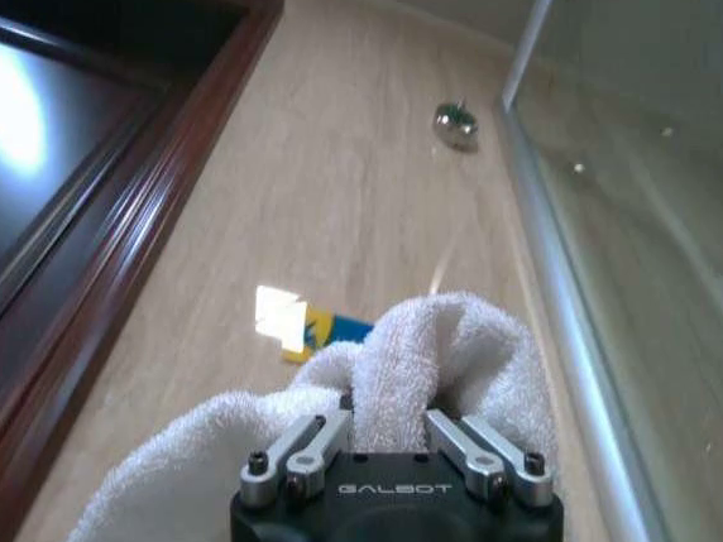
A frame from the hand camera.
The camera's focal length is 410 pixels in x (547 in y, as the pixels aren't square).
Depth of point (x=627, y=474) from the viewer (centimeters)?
46.5 centimeters
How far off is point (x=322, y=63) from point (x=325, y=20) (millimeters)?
184 millimeters
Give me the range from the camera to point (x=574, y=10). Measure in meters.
0.823 meters
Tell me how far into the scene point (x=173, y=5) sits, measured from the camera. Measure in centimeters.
89.0 centimeters
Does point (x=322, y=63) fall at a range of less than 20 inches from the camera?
no
